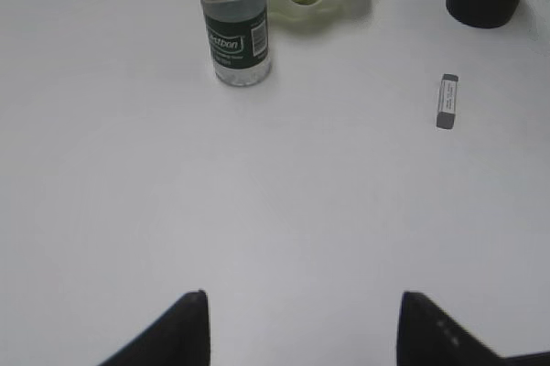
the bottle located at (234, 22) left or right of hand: left
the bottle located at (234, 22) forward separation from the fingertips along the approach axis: 32.9 cm
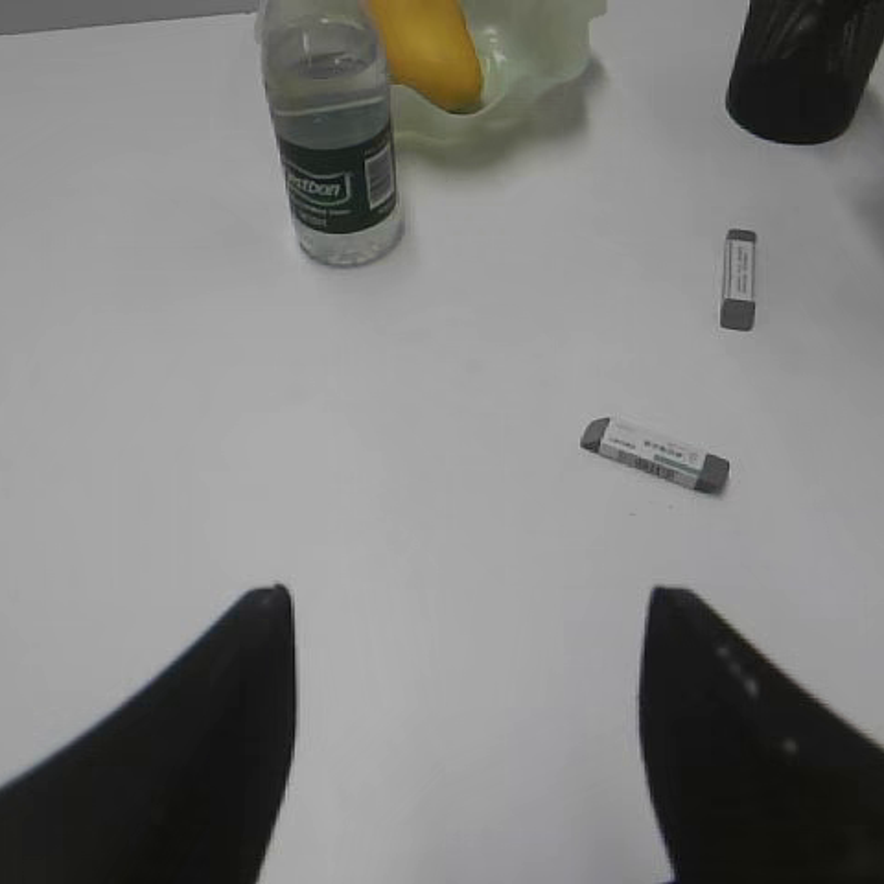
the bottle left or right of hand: left
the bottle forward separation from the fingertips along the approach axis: 33.8 cm
